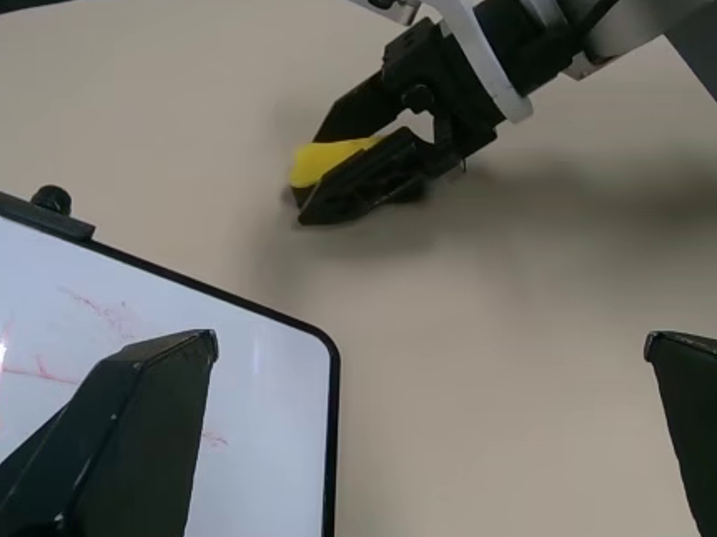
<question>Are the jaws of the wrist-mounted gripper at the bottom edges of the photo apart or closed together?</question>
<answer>They are wide apart.</answer>
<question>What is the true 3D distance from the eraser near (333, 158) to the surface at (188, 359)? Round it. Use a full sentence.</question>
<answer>The eraser near (333, 158) and the surface at (188, 359) are 27 centimetres apart.</answer>
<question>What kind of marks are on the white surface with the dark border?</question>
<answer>It has faint, smudged red marks on it.</answer>
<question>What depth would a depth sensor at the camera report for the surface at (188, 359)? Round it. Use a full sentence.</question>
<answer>The distance from the camera to the surface at (188, 359) is 9 centimetres.</answer>
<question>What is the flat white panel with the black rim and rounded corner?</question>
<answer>It looks like a whiteboard.</answer>
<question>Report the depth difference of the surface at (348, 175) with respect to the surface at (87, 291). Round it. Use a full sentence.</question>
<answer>From the viewpoint, the surface at (348, 175) is farther than the surface at (87, 291) by approximately 12 centimetres.</answer>
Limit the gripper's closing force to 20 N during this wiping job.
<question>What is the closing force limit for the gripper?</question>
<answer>20 N</answer>
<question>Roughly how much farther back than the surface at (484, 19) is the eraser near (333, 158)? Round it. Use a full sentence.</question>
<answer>The eraser near (333, 158) sits deeper in the scene than the surface at (484, 19), by 5 centimetres.</answer>
